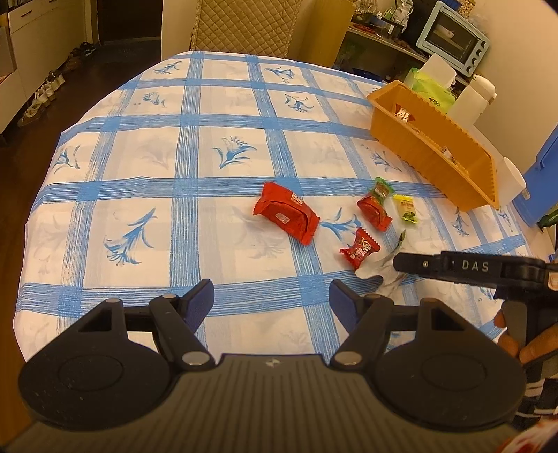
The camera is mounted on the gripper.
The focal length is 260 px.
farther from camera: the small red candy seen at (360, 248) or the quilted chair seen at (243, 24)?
The quilted chair is deeper.
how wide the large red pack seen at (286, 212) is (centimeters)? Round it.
Roughly 3 centimeters.
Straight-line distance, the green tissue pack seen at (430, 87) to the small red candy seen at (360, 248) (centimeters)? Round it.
Best guess: 54 centimeters.
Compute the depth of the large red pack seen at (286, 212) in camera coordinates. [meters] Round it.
Around 0.25 meters.
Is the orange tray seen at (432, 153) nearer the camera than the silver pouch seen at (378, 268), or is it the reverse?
The closer one is the silver pouch.
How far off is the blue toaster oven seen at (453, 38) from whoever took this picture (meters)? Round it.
It's about 0.82 meters away.
